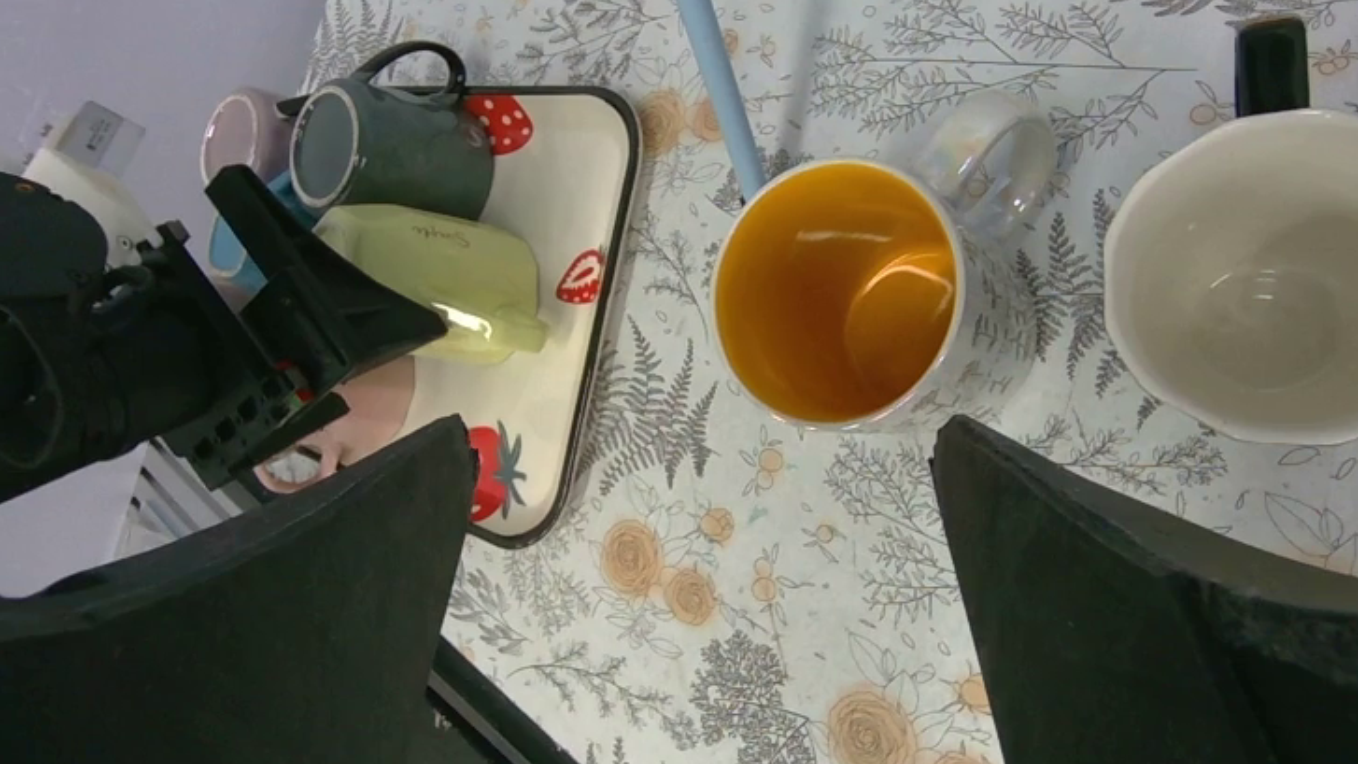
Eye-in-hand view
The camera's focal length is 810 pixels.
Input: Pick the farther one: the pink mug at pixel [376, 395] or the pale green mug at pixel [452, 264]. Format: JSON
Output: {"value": "pink mug"}
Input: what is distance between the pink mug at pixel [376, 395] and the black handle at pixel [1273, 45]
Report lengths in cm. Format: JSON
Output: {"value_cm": 48.3}
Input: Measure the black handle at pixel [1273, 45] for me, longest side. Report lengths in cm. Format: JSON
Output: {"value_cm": 2.5}
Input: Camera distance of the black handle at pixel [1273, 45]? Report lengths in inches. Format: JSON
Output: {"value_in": 8.3}
